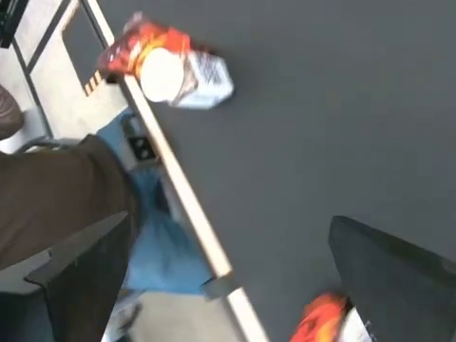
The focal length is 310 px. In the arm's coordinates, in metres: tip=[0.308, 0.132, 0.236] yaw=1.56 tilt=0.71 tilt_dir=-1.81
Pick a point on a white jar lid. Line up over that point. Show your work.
White jar lid: at (162, 69)
Where the gripper would land: (378, 152)
Offset right in the picture ≈ -0.171 m
Offset up in the picture ≈ 0.075 m
Picture right, in the arm's axes = (cos(yaw), sin(yaw)) = (cos(1.56), sin(1.56)) = (0.011, 1.000)
Picture up, in the arm's axes = (-sin(yaw), cos(yaw)) = (-1.000, 0.011)
Move = offset right * picture right + offset up * picture up = -0.171 * (0.011, 1.000) + 0.075 * (-1.000, 0.011) = (-0.077, -0.170) m
Target = tip + move = (0.308, 0.132) + (-0.077, -0.170) = (0.231, -0.038) m
Length of the move = sqrt((-0.077)^2 + (-0.170)^2) = 0.187 m
Already lined up (within 0.02 m)? 0.187 >= 0.02, so no
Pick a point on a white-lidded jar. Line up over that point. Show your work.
White-lidded jar: at (188, 82)
Where the gripper would land: (378, 152)
Offset right in the picture ≈ -0.155 m
Offset up in the picture ≈ 0.064 m
Picture right, in the arm's axes = (cos(yaw), sin(yaw)) = (cos(1.56), sin(1.56)) = (0.011, 1.000)
Picture up, in the arm's axes = (-sin(yaw), cos(yaw)) = (-1.000, 0.011)
Move = offset right * picture right + offset up * picture up = -0.155 * (0.011, 1.000) + 0.064 * (-1.000, 0.011) = (-0.066, -0.154) m
Target = tip + move = (0.308, 0.132) + (-0.066, -0.154) = (0.242, -0.022) m
Length of the move = sqrt((-0.066)^2 + (-0.154)^2) = 0.168 m
Already lined up (within 0.02 m)? 0.168 >= 0.02, so no
